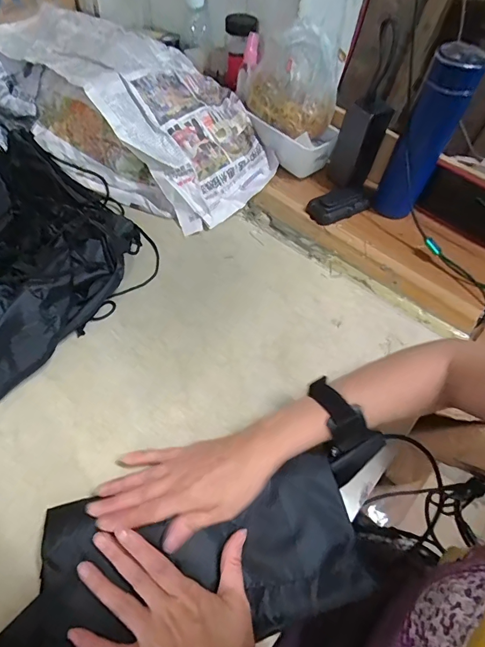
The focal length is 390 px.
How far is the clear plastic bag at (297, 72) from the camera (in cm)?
62.8
